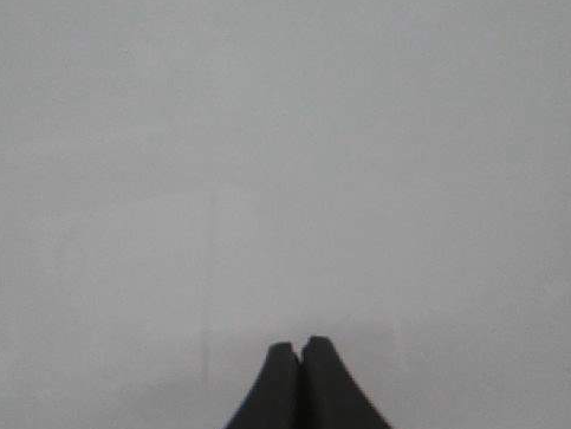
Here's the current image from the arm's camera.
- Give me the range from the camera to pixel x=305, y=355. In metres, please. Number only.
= 0.105
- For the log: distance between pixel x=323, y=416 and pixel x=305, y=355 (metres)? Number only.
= 0.022
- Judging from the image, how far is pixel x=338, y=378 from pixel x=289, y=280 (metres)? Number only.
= 0.131
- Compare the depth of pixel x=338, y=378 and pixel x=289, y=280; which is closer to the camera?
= pixel x=338, y=378
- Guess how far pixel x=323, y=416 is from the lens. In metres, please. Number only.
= 0.084
